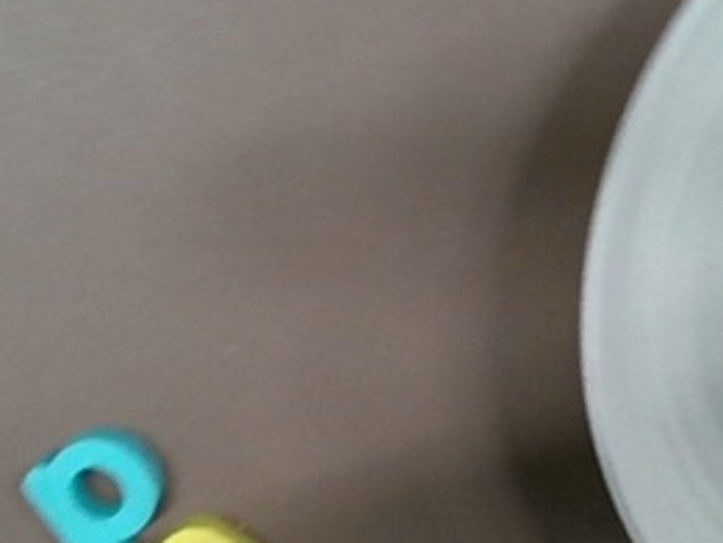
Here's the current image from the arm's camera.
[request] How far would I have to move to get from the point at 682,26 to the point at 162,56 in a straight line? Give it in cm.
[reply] 10.0 centimetres
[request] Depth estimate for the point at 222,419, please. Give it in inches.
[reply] 9.2 inches
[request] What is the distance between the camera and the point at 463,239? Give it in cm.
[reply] 22.7 centimetres
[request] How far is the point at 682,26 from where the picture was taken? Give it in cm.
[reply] 19.5 centimetres
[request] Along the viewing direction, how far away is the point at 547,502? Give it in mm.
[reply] 237 millimetres
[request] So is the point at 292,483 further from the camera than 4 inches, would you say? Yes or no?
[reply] yes
